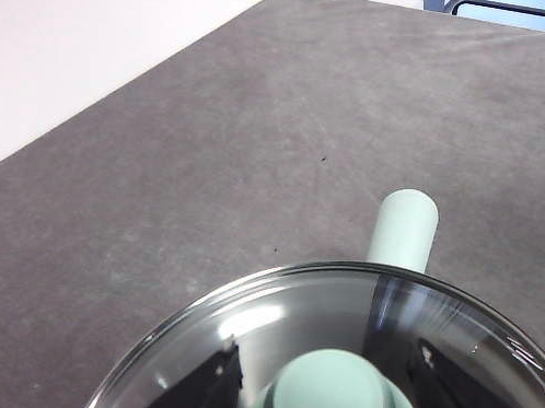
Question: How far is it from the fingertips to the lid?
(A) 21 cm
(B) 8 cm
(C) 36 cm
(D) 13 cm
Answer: (B)

